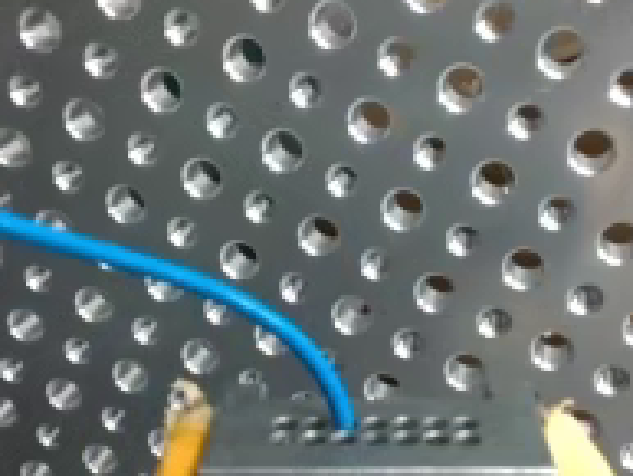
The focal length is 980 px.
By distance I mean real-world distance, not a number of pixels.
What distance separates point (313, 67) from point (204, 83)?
2.4cm

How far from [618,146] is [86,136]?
0.113 m

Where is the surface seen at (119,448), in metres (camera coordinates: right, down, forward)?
(-0.050, 0.054, 0.251)

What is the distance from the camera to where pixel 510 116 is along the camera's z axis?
19.6cm

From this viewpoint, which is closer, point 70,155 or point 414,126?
point 414,126

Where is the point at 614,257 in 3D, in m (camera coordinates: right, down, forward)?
(0.062, 0.004, 0.202)

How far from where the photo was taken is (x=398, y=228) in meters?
0.211

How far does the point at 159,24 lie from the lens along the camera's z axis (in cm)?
20.8

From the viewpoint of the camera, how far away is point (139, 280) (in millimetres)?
232

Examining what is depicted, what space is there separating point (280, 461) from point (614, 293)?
4.53 inches

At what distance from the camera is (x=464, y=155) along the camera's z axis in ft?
0.660

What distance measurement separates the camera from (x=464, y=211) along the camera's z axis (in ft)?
0.674

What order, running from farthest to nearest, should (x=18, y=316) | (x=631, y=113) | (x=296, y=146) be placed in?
(x=18, y=316), (x=296, y=146), (x=631, y=113)

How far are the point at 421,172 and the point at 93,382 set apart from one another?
0.100 meters

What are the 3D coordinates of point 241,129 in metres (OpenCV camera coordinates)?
(-0.016, -0.023, 0.212)

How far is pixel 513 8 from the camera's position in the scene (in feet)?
0.619

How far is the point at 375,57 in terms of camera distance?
7.83 inches

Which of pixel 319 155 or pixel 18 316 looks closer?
pixel 319 155

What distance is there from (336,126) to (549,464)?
111mm

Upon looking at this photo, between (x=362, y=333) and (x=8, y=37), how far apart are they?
0.325ft

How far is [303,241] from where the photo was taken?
21.8cm

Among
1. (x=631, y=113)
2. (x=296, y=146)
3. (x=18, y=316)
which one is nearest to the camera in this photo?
(x=631, y=113)

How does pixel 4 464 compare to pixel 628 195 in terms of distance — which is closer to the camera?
pixel 628 195
